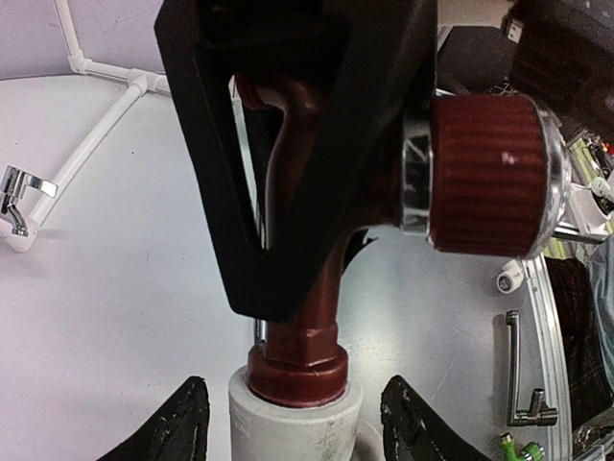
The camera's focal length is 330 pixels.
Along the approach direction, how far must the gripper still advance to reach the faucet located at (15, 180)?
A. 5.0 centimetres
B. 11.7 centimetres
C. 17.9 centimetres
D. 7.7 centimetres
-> C. 17.9 centimetres
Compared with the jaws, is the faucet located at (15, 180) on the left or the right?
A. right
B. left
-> B. left
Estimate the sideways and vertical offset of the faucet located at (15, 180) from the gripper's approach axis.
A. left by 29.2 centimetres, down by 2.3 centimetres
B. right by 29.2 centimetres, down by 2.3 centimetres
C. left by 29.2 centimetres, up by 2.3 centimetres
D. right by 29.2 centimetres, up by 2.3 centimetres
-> C. left by 29.2 centimetres, up by 2.3 centimetres
